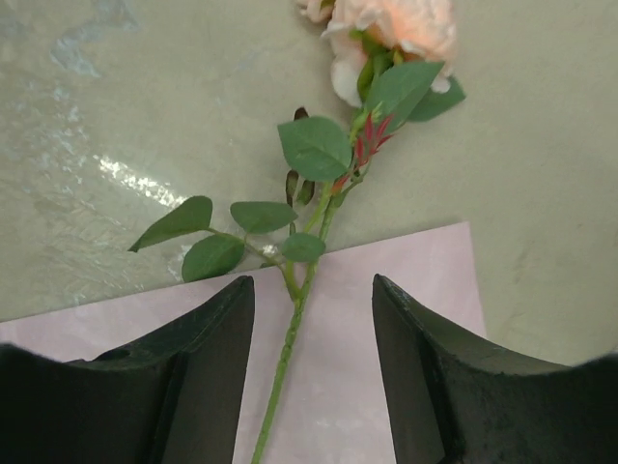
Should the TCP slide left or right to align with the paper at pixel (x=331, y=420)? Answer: Right
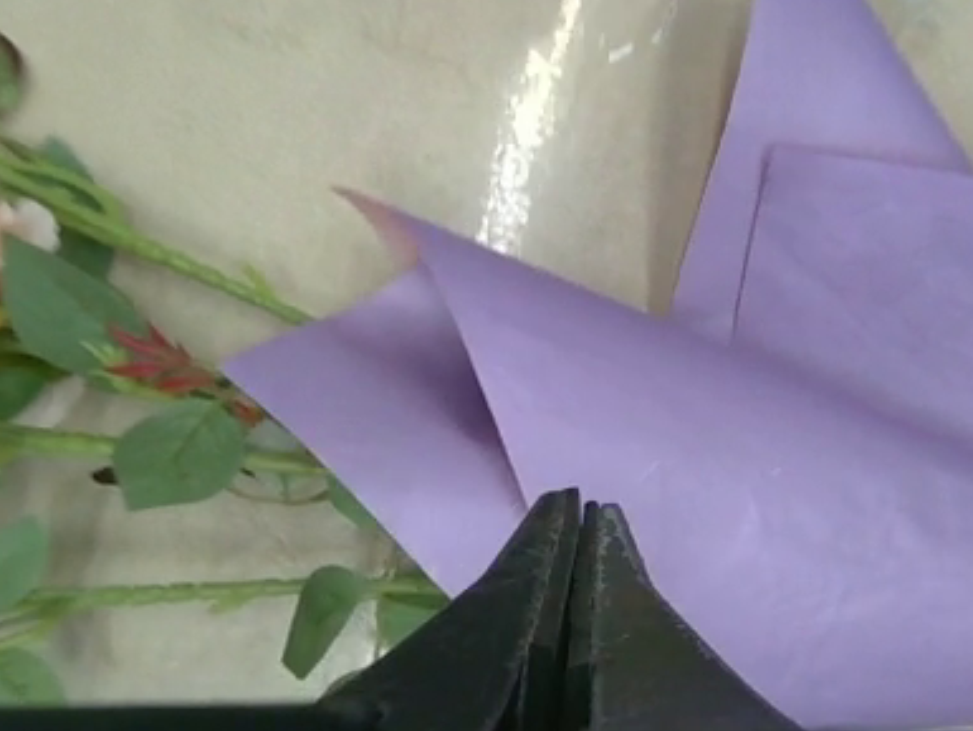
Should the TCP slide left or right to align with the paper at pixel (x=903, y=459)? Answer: Right
